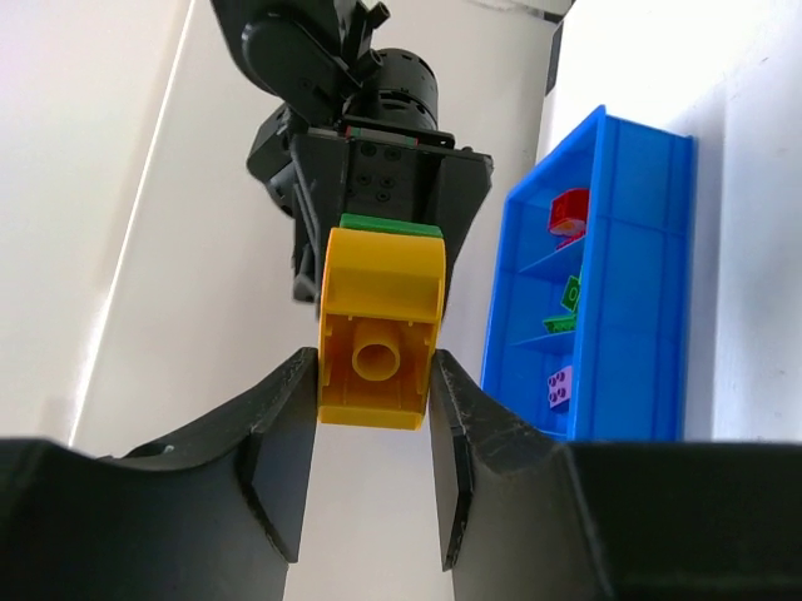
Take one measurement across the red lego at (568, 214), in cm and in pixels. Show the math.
True span ≈ 4.6 cm
Edges: (568, 190), (568, 236)
Apparent span = 236 - 190 = 46 px
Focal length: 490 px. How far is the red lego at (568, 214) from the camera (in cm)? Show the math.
Distance from the camera = focal length × true span / apparent span = 490 × 4.6 / 46 = 49.0 cm
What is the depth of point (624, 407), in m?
0.34
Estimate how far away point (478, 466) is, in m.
0.07
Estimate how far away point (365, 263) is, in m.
0.13
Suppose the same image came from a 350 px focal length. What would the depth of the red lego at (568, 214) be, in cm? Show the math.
Distance from the camera = focal length × true span / apparent span = 350 × 4.6 / 46 = 35.0 cm
